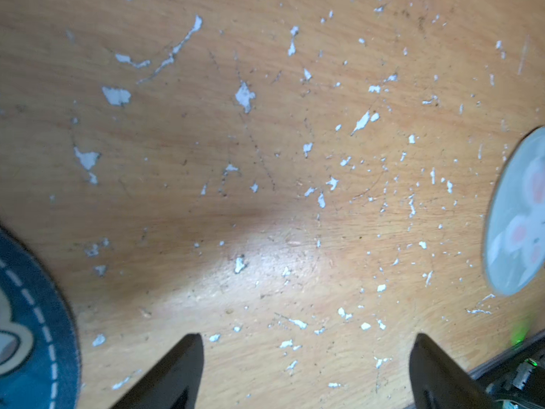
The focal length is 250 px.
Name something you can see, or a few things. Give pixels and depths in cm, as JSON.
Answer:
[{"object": "pale grey bunny coaster", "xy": [526, 213], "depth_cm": 25.5}]

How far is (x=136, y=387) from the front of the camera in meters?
0.07

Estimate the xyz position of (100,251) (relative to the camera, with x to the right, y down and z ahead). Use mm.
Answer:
(-70, 18, 111)

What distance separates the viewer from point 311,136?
13.8cm

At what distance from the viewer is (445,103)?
174 mm

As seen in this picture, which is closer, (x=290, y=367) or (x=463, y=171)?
(x=290, y=367)

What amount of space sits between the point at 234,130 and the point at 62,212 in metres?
0.07

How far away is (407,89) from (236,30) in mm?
114

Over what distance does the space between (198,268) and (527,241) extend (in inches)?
14.26

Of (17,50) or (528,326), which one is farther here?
(528,326)

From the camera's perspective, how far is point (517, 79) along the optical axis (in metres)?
0.21

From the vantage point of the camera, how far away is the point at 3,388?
10.6 cm

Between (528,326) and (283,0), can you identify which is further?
(528,326)

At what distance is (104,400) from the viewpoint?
12.3cm

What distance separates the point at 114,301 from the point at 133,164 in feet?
0.18

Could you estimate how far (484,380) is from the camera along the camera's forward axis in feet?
0.92

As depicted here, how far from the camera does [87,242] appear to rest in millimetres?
109

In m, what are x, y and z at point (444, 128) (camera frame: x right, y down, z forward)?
(0.130, -0.054, 0.180)
